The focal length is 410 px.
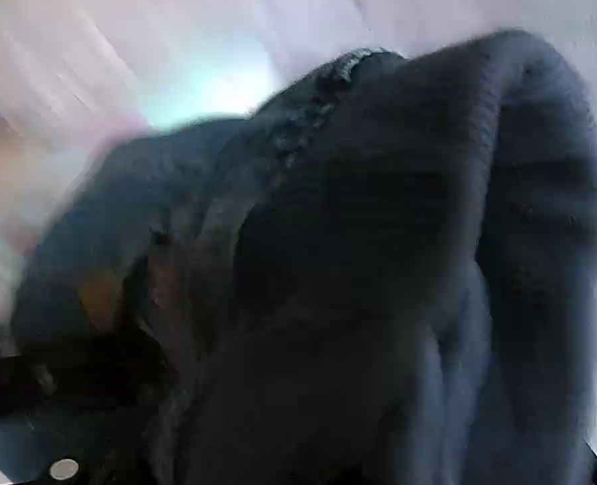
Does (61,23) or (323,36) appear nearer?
(323,36)

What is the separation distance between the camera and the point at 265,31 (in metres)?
0.54

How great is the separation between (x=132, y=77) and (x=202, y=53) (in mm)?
160

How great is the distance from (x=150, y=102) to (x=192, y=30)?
0.20 meters

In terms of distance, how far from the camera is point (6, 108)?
2.864ft

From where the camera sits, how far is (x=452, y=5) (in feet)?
1.27

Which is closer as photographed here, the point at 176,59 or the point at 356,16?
the point at 356,16

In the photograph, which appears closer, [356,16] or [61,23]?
[356,16]

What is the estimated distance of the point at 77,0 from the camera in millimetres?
594

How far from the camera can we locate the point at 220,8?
1.758ft

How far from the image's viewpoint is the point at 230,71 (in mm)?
501

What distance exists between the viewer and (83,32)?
2.119 feet

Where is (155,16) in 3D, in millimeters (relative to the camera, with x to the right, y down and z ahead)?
(-245, -377, 582)

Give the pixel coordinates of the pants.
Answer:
[374, 285]

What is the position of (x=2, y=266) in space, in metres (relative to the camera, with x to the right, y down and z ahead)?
(-0.392, 0.023, 0.437)

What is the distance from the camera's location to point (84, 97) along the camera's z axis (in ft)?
2.53

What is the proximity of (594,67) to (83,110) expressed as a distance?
0.72 metres

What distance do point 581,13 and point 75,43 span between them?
33.00 inches
